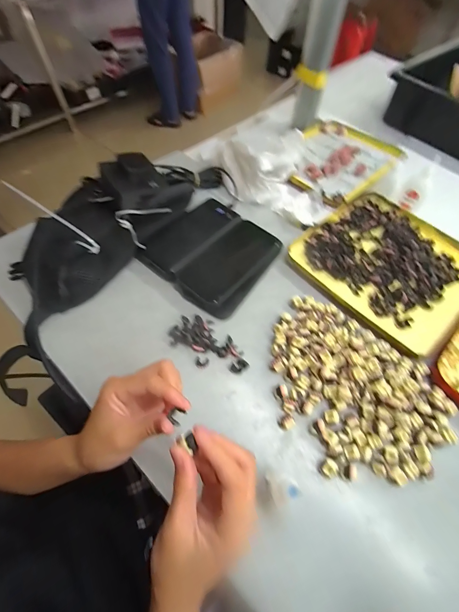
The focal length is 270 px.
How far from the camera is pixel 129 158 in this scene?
0.405 m

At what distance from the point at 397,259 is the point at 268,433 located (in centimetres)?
32.8

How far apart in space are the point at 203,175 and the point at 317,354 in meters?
0.365

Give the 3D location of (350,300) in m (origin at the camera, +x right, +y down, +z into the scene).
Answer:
(0.172, -0.006, 0.386)

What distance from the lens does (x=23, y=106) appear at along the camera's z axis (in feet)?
6.075

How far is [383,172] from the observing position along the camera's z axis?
0.547 metres

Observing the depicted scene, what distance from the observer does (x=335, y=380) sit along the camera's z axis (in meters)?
0.315

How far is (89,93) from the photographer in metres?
1.966

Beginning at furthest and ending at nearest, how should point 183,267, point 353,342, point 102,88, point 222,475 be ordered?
point 102,88 → point 183,267 → point 353,342 → point 222,475

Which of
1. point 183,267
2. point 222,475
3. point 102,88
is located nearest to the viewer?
point 222,475

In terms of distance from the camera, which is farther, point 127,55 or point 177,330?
point 127,55

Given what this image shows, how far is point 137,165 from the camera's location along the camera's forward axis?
40.8cm

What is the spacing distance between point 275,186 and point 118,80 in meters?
2.255

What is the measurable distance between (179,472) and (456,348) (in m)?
0.353

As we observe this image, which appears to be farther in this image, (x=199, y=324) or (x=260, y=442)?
(x=199, y=324)

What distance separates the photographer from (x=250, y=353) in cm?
34.7

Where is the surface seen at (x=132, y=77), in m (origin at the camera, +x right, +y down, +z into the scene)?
(-0.687, -1.614, 2.071)

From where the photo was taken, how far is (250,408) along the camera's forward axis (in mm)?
308

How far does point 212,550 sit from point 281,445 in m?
0.127

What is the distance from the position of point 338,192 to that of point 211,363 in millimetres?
385

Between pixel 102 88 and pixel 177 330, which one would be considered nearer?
pixel 177 330

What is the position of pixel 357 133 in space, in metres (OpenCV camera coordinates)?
(0.284, -0.377, 0.619)

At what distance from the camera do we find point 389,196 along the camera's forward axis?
497 mm
